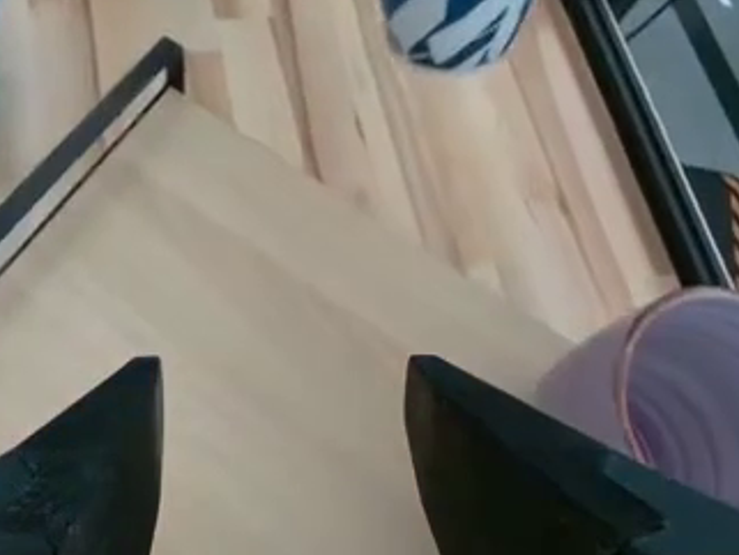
Find the depth of pixel (353, 231). (Unit: millimetres) Digits only. Answer: 359
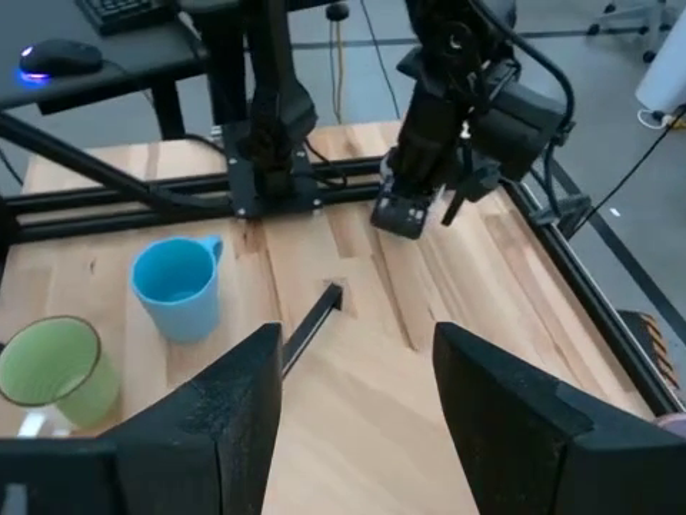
Find the depth of pixel (235, 391). (Unit: millimetres) Digits only. Answer: 70
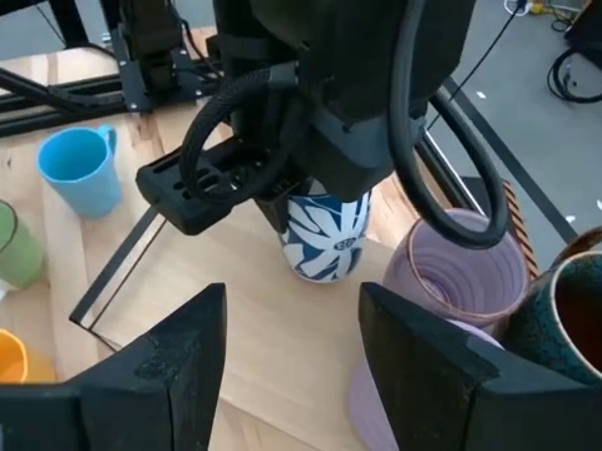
Find the depth of pixel (9, 158). (Unit: millimetres) Digits only. Answer: 574
